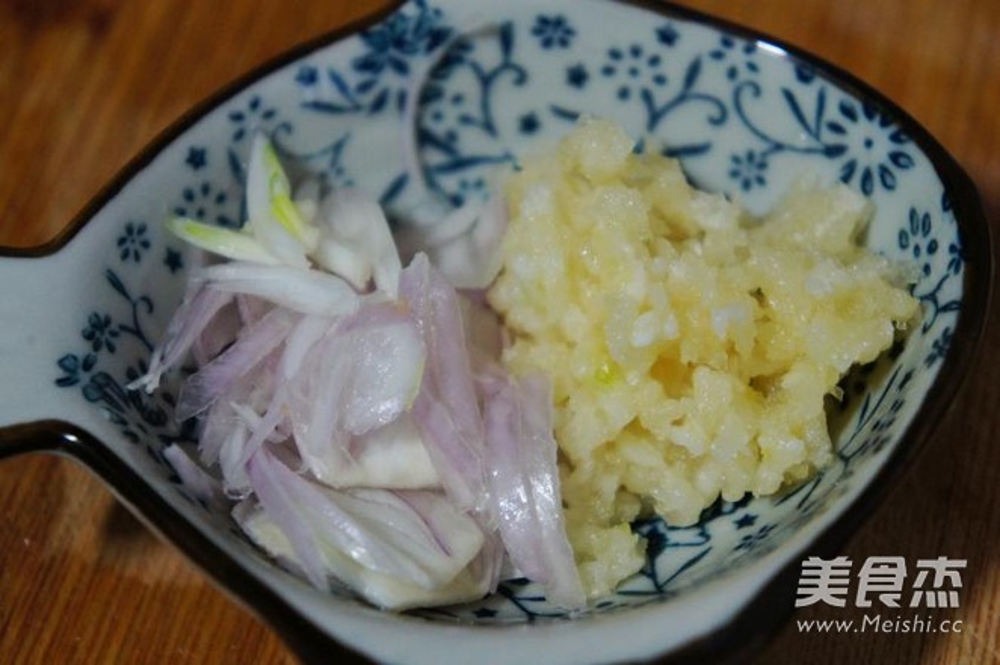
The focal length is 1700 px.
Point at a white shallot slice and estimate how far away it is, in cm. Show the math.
Position in the image: (447, 387)
Edge pixels: (420, 254), (469, 508)
Span in the image = sqrt((469 - 420)**2 + (508 - 254)**2) = 259 px
Actual span ~ 2.9 cm
Distance = focal length * actual span / span in the image = 1700 * 2.9 / 259 = 19.0 cm
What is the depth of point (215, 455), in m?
0.193
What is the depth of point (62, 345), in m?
0.183
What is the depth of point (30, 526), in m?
0.205
